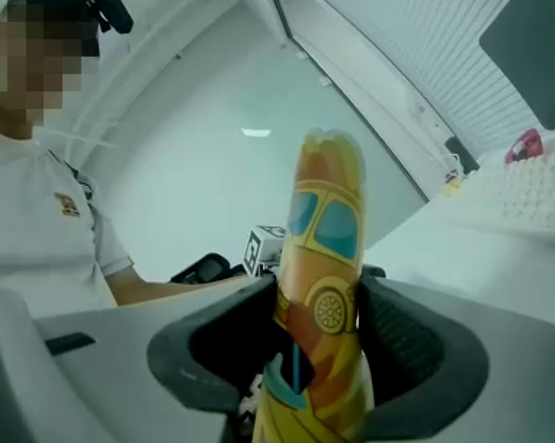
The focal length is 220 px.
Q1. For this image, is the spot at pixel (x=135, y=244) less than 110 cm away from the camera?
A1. no

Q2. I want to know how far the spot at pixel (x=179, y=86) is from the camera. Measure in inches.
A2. Close to 85.0 in.

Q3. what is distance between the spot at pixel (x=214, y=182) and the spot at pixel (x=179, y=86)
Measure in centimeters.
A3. approx 124.2 cm

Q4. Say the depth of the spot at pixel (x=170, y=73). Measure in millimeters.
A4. The camera is 2189 mm from the spot at pixel (x=170, y=73).

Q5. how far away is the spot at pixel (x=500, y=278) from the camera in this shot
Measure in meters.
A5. It's roughly 0.178 m from the lens.

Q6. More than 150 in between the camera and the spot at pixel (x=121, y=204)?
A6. no

